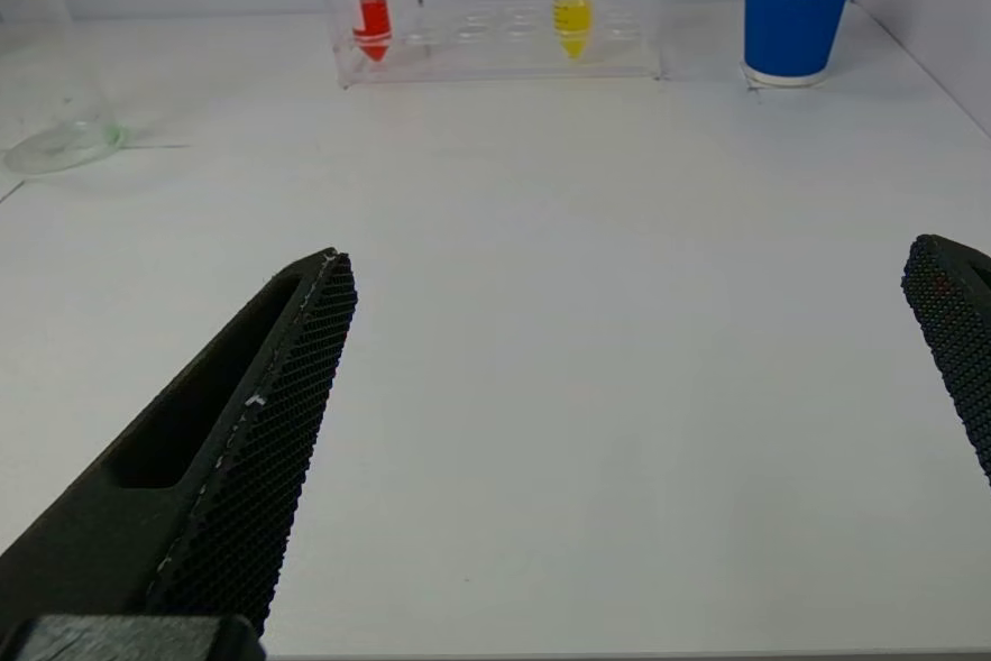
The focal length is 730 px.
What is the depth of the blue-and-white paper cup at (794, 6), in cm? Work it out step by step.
Real size: about 6.2 cm
Edges: (745, 6), (843, 6)
Size in the image = 843 - 745 = 98 px
Depth = focal length * real size / size in the image = 730 * 6.2 / 98 = 46.2 cm
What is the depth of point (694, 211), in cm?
38.8
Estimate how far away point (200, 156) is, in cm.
45.0
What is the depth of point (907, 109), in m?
0.48
